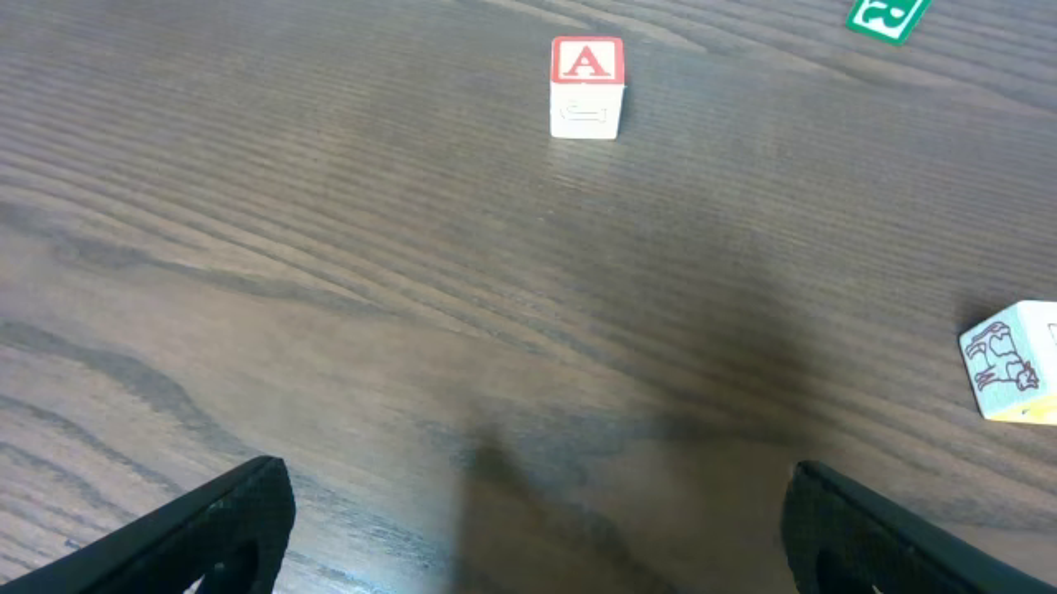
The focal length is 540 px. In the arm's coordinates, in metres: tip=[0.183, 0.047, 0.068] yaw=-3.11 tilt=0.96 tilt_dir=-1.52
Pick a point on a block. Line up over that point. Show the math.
Block: pixel (585, 56)
Going straight down, the gripper lands at: (532, 532)
Offset right in the picture ≈ 0.021 m
Offset up in the picture ≈ 0.178 m
Picture right, in the arm's axes = (cos(yaw), sin(yaw)) = (cos(-3.11), sin(-3.11)) = (-1.000, -0.032)
Picture up, in the arm's axes = (-sin(yaw), cos(yaw)) = (0.032, -1.000)
Move = offset right · picture right + offset up · picture up = 0.021 · (-1.000, -0.032) + 0.178 · (0.032, -1.000) = (-0.015, -0.179) m
Goal = tip + move = (0.183, 0.047) + (-0.015, -0.179) = (0.168, -0.132) m
Distance to move = √((-0.015)² + (-0.179)²) = 0.180 m
Lined up before the move (within 0.02 m)? 0.180 ≥ 0.02, so no
